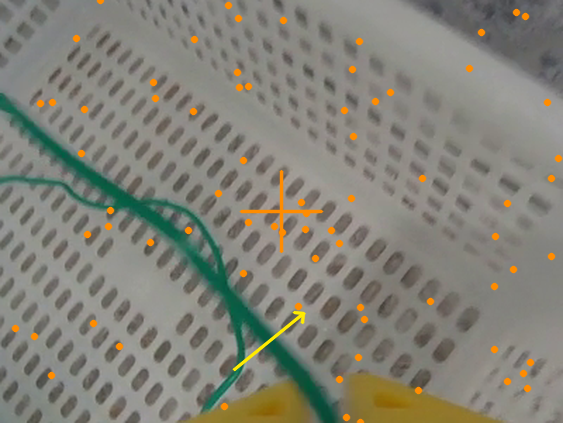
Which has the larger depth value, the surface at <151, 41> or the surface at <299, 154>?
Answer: the surface at <151, 41>
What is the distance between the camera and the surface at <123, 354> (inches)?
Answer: 10.1 in
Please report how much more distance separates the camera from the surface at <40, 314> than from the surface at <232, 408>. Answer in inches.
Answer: 7.6 in
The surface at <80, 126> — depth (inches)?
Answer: 11.6 in
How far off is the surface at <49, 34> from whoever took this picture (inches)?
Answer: 12.1 in
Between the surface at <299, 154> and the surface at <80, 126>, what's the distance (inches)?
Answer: 4.8 in
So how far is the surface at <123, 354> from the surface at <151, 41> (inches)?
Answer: 6.3 in
